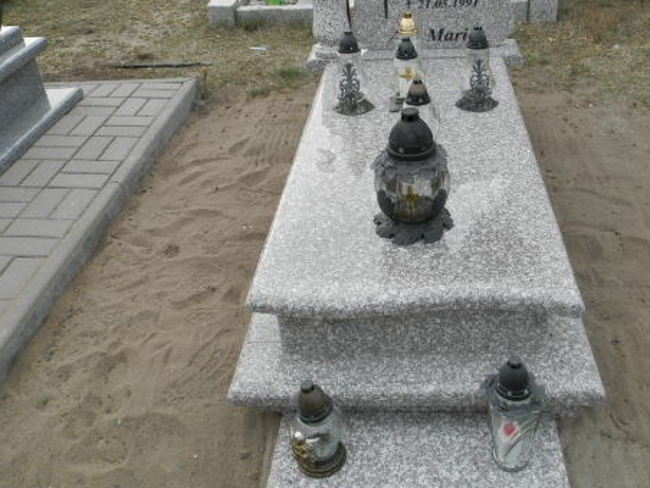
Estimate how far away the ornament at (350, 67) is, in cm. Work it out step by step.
Opposite edges: (344, 31), (365, 114)
True size ≈ 30.5 cm
Size in pixels = √((365 - 344)² + (114 - 31)²) = 86 px
Focal length ≈ 660 px
Depth = focal length · true size / size in pixels = 660 · 30.5 / 86 = 234.1 cm
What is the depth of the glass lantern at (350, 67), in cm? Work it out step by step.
Opposite edges: (344, 31), (364, 114)
True size ≈ 30.4 cm
Size in pixels = √((364 - 344)² + (114 - 31)²) = 85 px
Depth = focal length · true size / size in pixels = 660 · 30.4 / 85 = 236.0 cm
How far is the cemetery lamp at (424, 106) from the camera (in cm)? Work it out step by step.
Opposite edges: (413, 78), (435, 135)
True size ≈ 19.5 cm
Size in pixels = √((435 - 413)² + (135 - 78)²) = 61 px
Depth = focal length · true size / size in pixels = 660 · 19.5 / 61 = 211.0 cm
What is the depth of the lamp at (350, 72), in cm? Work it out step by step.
Opposite edges: (344, 31), (365, 114)
True size ≈ 30.5 cm
Size in pixels = √((365 - 344)² + (114 - 31)²) = 86 px
Depth = focal length · true size / size in pixels = 660 · 30.5 / 86 = 234.1 cm
